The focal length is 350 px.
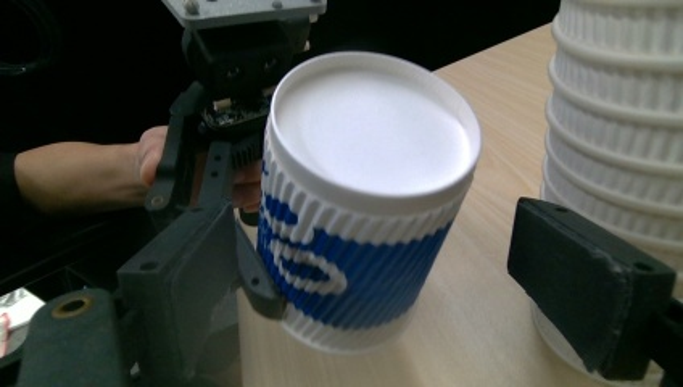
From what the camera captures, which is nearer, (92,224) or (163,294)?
(163,294)

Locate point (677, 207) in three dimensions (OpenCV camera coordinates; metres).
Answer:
(0.099, 0.004, 0.102)

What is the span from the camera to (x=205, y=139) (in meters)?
0.183

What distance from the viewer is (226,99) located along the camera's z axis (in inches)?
7.23

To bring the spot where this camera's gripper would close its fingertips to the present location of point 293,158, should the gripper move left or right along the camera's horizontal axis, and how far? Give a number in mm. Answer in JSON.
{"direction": "left", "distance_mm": 20}

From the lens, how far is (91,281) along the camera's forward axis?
1.321 feet

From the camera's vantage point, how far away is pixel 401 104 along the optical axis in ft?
0.338

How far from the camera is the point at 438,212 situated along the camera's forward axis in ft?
0.284

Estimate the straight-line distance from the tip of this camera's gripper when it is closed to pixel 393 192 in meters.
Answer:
0.033

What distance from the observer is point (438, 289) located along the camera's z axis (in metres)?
0.243

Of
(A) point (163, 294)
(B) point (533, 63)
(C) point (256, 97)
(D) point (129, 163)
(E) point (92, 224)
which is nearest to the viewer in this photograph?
(A) point (163, 294)

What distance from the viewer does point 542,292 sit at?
8.3 cm

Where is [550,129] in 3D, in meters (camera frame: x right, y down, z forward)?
(0.082, -0.025, 0.137)

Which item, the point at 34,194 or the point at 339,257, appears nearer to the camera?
the point at 339,257

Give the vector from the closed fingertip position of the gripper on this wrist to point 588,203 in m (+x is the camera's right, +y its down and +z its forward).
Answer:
(0.079, -0.003, 0.011)

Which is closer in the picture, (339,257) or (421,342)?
(339,257)

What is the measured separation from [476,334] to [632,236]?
4.77 inches

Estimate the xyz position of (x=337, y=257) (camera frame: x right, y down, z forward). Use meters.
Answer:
(-0.001, 0.017, 0.093)

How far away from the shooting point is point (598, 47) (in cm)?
9.6

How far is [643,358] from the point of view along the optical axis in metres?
0.065

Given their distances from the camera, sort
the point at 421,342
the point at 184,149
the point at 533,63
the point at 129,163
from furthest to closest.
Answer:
the point at 533,63, the point at 129,163, the point at 421,342, the point at 184,149

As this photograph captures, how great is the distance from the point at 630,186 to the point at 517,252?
0.160 ft

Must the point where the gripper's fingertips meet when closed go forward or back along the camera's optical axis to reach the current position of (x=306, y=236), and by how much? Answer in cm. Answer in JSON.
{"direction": "back", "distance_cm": 2.0}

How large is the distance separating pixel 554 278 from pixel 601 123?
0.188 ft

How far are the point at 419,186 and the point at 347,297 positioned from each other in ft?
0.140

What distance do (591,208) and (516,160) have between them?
0.691 feet

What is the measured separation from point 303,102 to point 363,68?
0.024 m
